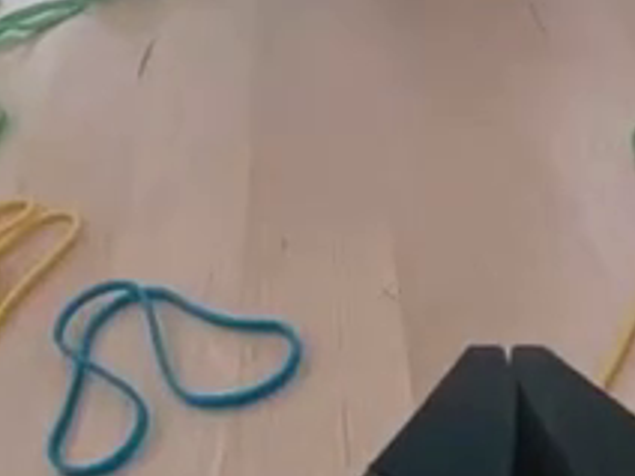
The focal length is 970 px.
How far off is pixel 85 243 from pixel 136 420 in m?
0.092

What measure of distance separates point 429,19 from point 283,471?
211mm

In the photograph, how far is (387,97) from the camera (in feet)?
1.165

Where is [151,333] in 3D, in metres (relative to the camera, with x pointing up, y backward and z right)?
(-0.029, -0.299, -0.049)

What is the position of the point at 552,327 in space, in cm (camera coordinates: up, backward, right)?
(-2.3, -24.9, 6.1)

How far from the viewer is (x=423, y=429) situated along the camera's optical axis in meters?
0.084

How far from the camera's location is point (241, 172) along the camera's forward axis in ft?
1.141

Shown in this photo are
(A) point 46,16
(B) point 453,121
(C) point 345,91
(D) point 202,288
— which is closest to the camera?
(D) point 202,288

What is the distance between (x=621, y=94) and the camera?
0.314 metres

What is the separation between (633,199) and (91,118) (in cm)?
23.1

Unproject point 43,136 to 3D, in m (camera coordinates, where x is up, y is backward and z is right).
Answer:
(0.042, -0.412, -0.110)

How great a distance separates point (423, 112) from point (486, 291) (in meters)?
0.096

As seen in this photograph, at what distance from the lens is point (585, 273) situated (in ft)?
0.850

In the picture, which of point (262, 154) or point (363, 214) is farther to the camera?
point (262, 154)

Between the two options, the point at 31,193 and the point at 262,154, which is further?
the point at 31,193

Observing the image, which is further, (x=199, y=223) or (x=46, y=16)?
(x=46, y=16)

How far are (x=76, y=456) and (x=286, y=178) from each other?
0.118 meters

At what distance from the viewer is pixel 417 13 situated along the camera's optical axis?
0.395 metres

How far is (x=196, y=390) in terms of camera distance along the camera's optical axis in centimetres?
27.4

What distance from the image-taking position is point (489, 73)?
34.7cm

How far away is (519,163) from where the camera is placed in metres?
0.303

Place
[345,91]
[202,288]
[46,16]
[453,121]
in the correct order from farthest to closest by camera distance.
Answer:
[46,16] > [345,91] > [453,121] > [202,288]

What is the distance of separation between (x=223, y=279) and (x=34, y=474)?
78mm
